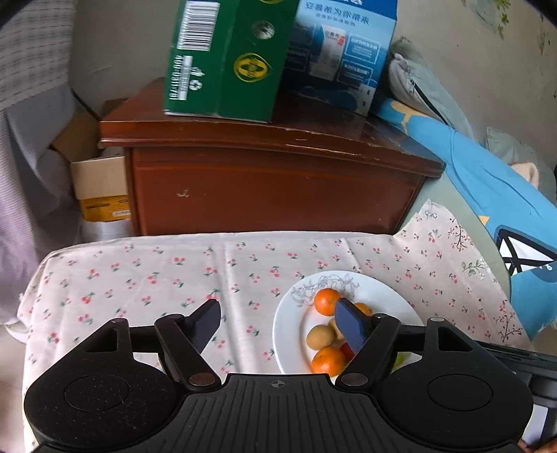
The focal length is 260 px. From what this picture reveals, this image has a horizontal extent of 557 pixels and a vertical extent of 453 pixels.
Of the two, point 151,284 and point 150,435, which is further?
point 151,284

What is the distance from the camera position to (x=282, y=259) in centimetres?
35.0

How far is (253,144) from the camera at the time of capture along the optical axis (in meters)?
0.263

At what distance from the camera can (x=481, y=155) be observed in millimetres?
293

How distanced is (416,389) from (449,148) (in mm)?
433

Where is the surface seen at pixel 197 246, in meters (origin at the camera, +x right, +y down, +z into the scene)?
(-0.107, 0.008, 0.332)

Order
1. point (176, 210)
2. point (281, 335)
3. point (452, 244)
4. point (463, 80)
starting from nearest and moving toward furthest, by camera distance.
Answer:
1. point (281, 335)
2. point (176, 210)
3. point (452, 244)
4. point (463, 80)

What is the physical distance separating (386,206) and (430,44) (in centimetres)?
66.3

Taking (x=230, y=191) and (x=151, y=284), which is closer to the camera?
(x=151, y=284)

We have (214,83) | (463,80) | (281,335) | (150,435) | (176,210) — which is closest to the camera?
(150,435)

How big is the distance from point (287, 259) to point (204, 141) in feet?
0.620

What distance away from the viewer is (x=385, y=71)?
1.370ft

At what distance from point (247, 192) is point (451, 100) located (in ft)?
1.477

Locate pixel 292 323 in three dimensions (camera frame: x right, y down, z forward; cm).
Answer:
(1.4, 8.8, 26.8)

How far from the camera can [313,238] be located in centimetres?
39.3

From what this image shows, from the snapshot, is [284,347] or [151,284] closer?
[284,347]

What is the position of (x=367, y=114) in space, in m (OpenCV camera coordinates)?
(0.198, -0.282, 0.504)

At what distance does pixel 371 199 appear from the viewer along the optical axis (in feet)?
1.270

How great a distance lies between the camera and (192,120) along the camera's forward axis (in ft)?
0.752

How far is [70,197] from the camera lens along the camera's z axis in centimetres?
36.1

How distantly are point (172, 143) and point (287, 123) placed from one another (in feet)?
0.418

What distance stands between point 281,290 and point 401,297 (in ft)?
0.549

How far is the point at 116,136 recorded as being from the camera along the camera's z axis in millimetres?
214
